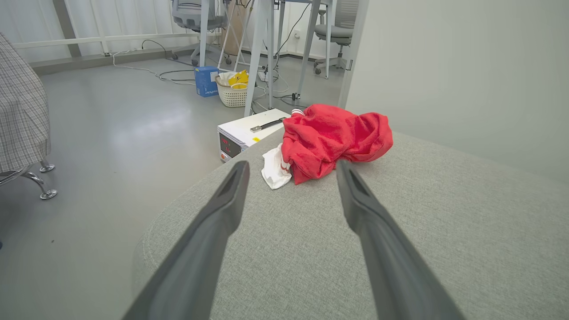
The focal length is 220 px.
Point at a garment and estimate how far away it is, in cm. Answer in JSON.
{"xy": [333, 138], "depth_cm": 33.3}
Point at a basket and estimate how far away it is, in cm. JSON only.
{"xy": [233, 91], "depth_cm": 145.1}
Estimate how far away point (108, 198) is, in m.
0.785
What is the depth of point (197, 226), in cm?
6.9
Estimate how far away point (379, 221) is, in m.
0.071
